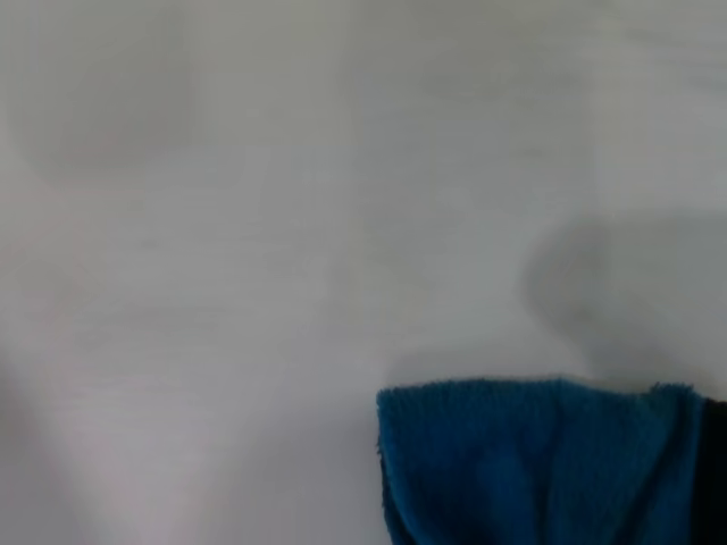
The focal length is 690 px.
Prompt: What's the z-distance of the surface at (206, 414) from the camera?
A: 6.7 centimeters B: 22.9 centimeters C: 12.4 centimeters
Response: B

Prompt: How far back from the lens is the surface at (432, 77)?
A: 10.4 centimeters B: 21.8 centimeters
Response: B

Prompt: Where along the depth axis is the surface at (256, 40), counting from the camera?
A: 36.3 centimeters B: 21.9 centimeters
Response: B

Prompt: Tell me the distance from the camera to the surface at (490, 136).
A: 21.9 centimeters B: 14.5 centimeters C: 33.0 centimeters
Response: A

